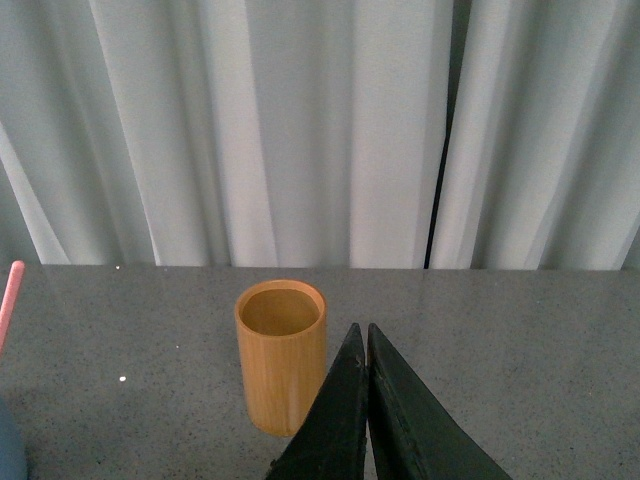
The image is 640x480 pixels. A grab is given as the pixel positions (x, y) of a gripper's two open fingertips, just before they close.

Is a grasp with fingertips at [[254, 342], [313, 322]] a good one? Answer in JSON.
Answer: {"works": false, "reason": "too_narrow"}

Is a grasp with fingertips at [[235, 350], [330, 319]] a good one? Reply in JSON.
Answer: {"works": true}

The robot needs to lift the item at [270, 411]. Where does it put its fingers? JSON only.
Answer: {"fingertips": [[231, 334], [332, 326]]}

